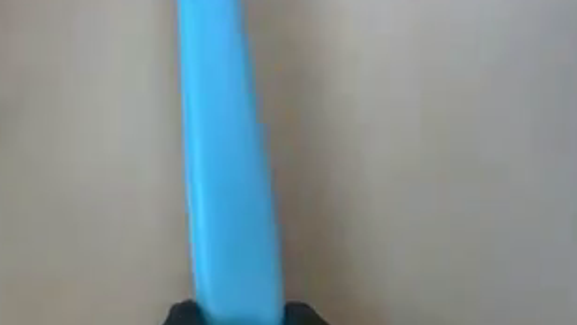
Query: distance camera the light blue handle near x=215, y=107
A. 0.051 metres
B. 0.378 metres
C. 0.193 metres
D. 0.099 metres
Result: D
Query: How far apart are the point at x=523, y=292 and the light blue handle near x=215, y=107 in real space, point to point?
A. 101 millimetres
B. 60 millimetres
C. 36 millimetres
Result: B
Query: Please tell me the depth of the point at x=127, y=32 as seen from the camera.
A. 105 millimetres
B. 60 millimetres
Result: A
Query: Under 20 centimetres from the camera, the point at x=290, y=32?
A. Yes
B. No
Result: A
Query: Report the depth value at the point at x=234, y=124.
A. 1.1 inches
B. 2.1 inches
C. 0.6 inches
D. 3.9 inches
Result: D
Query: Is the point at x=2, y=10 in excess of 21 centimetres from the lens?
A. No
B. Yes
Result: A
